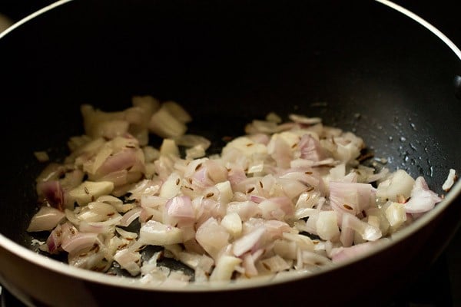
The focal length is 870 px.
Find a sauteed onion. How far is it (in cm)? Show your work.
Pixel: (218, 197)
Opposite edges: (37, 191), (439, 200)
Size in the image = sqrt((439 - 37)**2 + (200 - 191)**2) = 402 px
Actual size ~ 15.3 cm
Distance = focal length * actual size / size in the image = 870 * 15.3 / 402 = 33.1 cm
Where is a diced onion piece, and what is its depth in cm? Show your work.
Pixel: (91, 191)
Opposite edges: (71, 196), (113, 184)
Size in the image = sqrt((113 - 71)**2 + (196 - 184)**2) = 44 px
Actual size ~ 1.7 cm
Distance = focal length * actual size / size in the image = 870 * 1.7 / 44 = 33.6 cm
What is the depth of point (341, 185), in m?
0.32
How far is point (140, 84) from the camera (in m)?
0.37
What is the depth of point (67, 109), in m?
0.36
